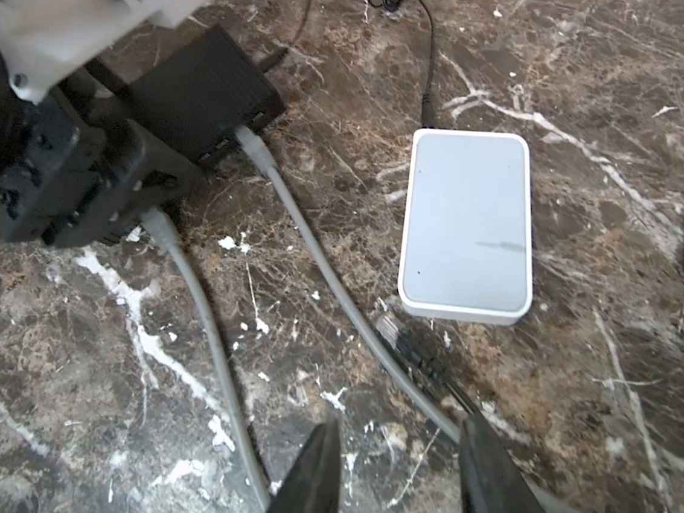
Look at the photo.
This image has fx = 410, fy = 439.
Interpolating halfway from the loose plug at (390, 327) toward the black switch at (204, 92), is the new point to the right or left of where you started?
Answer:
left
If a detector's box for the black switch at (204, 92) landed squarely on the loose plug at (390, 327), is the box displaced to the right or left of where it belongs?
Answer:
right
